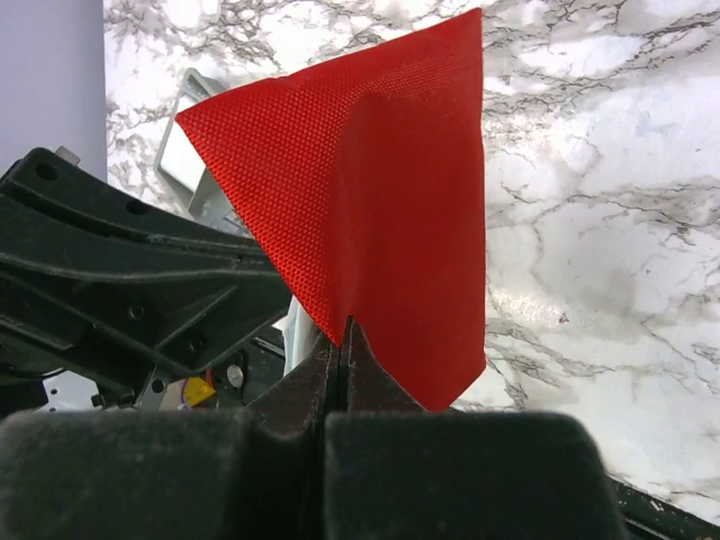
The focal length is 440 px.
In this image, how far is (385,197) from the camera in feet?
0.51

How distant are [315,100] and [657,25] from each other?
0.28 m

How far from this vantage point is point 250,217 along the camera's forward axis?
0.10 metres

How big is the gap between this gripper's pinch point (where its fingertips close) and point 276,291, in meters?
0.04

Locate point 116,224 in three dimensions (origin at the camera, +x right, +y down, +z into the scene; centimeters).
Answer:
(-9.3, -1.8, 16.6)

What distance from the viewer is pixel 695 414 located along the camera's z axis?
0.29 meters

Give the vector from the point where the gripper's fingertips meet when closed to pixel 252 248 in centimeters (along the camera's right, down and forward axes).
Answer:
(-3.7, -2.9, 2.3)

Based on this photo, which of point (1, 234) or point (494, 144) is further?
point (494, 144)

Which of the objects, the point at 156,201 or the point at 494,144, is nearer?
the point at 494,144

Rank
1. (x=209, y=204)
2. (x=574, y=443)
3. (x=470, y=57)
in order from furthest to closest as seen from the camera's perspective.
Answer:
(x=209, y=204) → (x=470, y=57) → (x=574, y=443)

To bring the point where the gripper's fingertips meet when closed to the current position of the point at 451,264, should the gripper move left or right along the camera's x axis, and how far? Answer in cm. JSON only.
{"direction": "right", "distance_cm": 4.5}

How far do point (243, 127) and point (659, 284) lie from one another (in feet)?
0.98

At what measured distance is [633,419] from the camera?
1.019 ft

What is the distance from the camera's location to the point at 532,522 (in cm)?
2.9

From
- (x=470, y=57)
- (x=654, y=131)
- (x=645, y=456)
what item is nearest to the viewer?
(x=470, y=57)

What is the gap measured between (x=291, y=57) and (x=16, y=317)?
14.71 inches

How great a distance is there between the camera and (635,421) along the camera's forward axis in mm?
311

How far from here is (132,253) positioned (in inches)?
6.40

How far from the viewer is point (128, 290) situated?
0.18 m

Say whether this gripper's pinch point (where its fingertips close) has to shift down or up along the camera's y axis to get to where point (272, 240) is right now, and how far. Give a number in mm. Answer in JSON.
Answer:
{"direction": "up", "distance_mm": 27}

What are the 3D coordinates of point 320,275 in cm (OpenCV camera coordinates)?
(-1.1, 0.1, 11.3)

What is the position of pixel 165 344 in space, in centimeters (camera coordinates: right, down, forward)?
(-8.3, 3.1, 18.6)

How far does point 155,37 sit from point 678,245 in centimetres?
62.3

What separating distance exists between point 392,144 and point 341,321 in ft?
0.22

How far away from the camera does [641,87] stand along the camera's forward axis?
280mm

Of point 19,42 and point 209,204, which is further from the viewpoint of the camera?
point 19,42

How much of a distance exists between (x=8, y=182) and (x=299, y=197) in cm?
12.1
